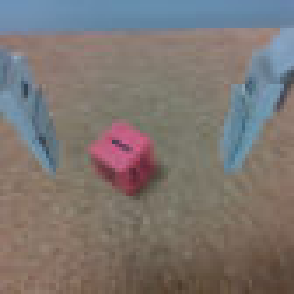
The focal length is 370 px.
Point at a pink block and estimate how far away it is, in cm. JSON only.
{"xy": [124, 159], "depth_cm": 26.3}
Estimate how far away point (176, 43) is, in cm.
38.4
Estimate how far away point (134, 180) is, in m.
0.281
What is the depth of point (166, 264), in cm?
25.4
